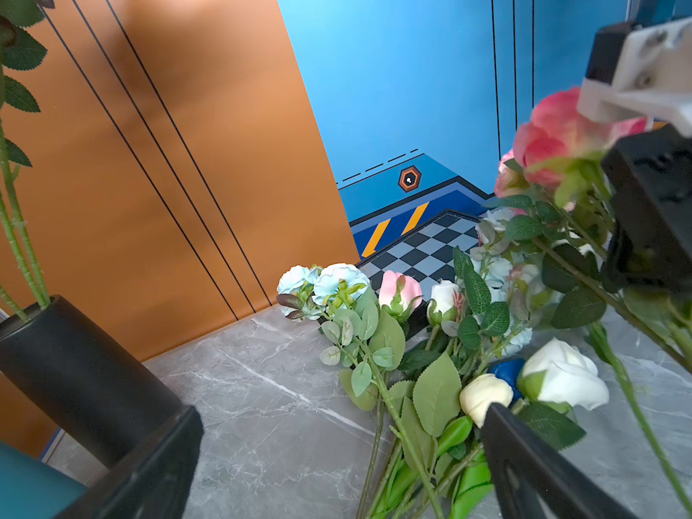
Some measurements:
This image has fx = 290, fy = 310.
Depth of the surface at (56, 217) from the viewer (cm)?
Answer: The z-distance from the camera to the surface at (56, 217) is 44.0cm.
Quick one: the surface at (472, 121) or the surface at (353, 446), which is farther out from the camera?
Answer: Between the surface at (353, 446) and the surface at (472, 121), the one lying at greater depth is the surface at (472, 121).
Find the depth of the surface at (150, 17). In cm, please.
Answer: Seen from the camera, the surface at (150, 17) lies at a depth of 36.9cm.
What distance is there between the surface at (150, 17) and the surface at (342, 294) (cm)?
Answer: The vector from the surface at (150, 17) to the surface at (342, 294) has a length of 42.1cm.
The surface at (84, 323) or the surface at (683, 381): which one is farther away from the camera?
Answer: Depth comparison of the surface at (84, 323) and the surface at (683, 381): the farther is the surface at (84, 323).
